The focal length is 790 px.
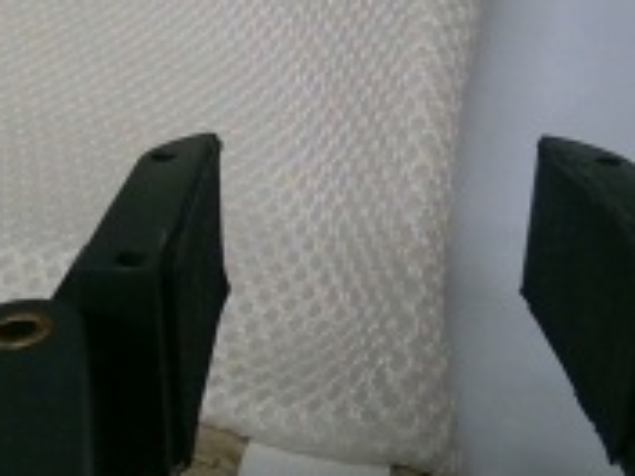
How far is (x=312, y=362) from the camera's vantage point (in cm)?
14.0

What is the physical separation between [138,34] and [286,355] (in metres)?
0.103

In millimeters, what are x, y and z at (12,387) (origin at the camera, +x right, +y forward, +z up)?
(-24, 63, -12)

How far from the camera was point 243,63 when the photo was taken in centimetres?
19.2

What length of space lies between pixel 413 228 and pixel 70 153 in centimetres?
8.6

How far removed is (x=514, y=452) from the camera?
0.138 meters

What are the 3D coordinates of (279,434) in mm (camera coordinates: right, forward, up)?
(-6, 134, -32)

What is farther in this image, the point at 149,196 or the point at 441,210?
the point at 441,210

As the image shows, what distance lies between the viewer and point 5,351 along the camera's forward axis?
0.220 ft

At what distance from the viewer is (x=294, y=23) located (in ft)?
0.632

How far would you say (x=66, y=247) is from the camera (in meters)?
0.160

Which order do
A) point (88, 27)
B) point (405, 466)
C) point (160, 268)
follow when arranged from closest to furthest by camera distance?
point (160, 268) → point (405, 466) → point (88, 27)

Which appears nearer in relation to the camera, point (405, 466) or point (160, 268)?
point (160, 268)

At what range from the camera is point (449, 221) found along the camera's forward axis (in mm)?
152

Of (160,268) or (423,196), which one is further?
(423,196)

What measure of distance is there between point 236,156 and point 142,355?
0.105 meters

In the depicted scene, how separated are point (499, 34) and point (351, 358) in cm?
9.6

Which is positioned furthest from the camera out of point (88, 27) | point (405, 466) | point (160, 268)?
point (88, 27)

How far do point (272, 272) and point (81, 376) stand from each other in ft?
0.305

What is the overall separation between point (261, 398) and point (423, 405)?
2.9 cm

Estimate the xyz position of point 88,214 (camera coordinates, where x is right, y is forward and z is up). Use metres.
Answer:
(-0.049, 0.168, 0.005)

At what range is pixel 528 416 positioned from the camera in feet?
0.460

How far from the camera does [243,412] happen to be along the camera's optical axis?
0.137 metres
